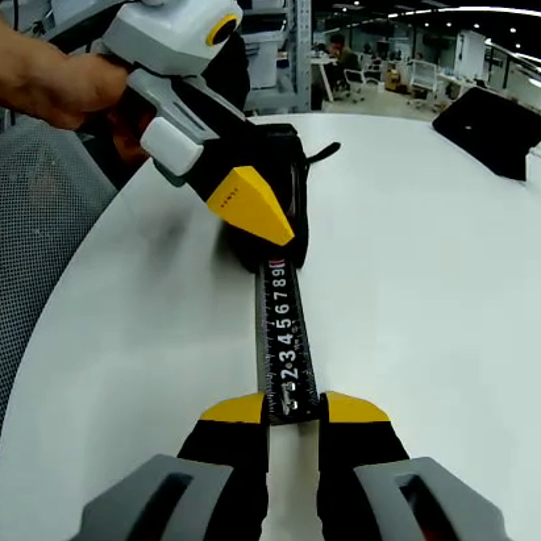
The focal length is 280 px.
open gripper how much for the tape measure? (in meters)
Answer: 0.023 m
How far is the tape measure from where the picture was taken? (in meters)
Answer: 0.121 m
